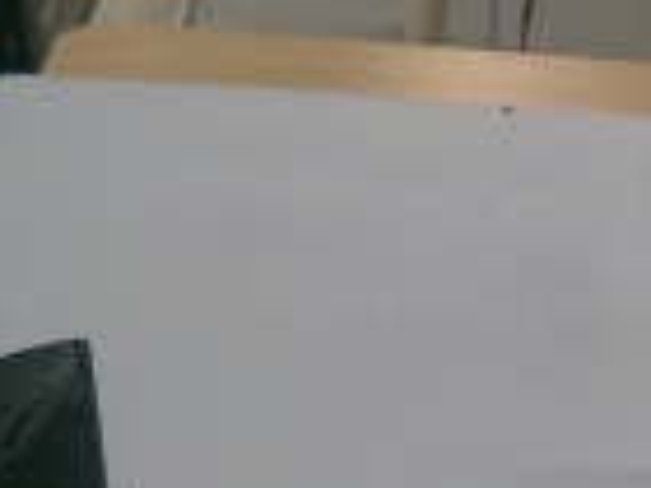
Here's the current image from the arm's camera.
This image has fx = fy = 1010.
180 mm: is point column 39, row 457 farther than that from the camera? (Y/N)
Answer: N
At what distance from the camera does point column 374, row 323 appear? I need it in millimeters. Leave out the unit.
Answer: 308
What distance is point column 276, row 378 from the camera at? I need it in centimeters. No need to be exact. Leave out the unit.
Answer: 28
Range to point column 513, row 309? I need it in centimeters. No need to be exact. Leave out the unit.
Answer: 32
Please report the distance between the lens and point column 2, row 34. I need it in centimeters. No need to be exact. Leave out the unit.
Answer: 145
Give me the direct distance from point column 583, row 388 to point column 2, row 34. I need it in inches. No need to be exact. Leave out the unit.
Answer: 51
